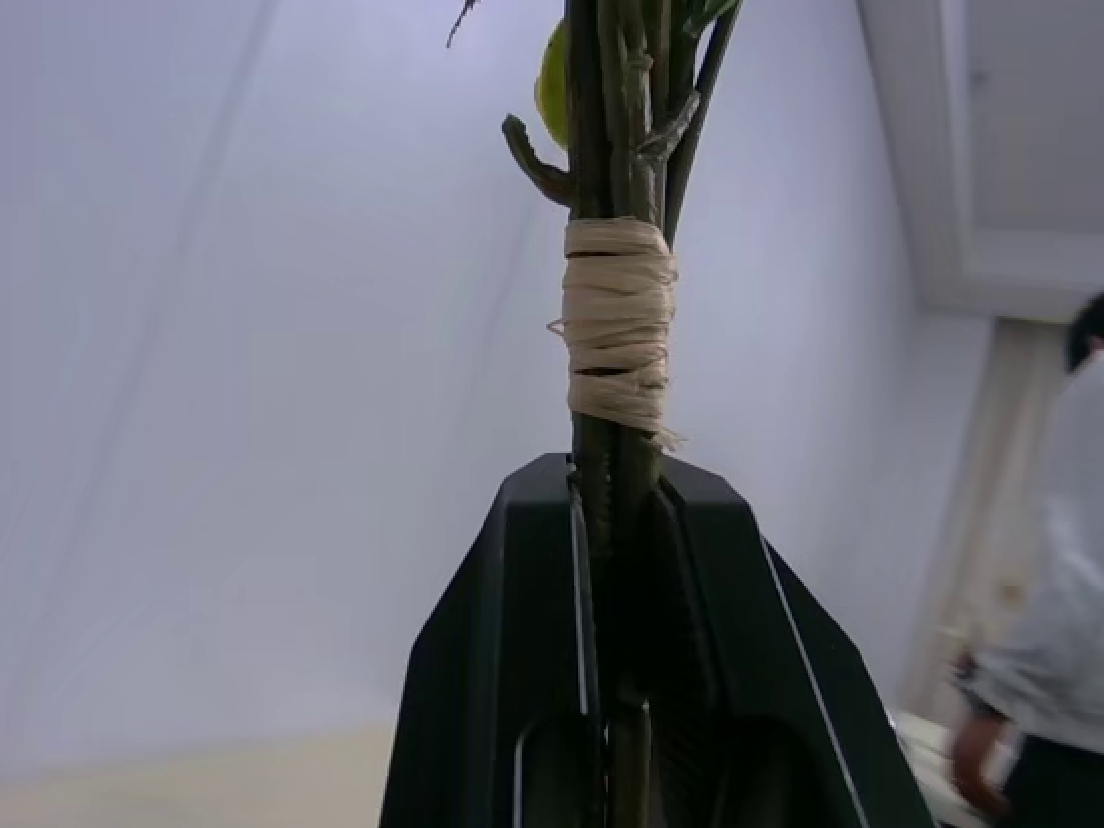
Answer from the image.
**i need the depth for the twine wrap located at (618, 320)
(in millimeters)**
The twine wrap located at (618, 320) sits about 87 millimeters away.

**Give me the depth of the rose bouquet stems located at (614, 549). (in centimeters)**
Looks like 8.5 centimeters.

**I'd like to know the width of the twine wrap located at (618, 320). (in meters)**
About 0.013 meters across.

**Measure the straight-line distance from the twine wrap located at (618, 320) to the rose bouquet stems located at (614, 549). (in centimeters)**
approx 2.5 centimeters

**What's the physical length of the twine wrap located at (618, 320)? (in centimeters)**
It's 2.3 centimeters long.

